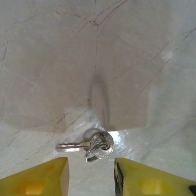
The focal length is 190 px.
**Find the distance between the spot at pixel [103, 41] and the camera. Reply in plain English.**
It's 9.0 cm away.

**What is the distance between the camera and the spot at pixel [160, 85]? Reply in plain English.**
Maybe 10.1 cm.

**The key at [90, 147] to the desk at [33, 51], how far? Reply in plain English.**
~6.2 cm

**Which is closer to where the photo was taken from, the desk at [33, 51] or the key at [90, 147]? Reply in plain English.**
The desk is closest.

**Tell me how far into the scene the spot at pixel [154, 67] sits, measured from the camera. Reply in plain English.**
Approximately 9.7 cm.

**Could you tell me how far apart the spot at pixel [103, 41] and the spot at pixel [60, 132] really are? Reply in plain English.**
I get 5.6 cm.

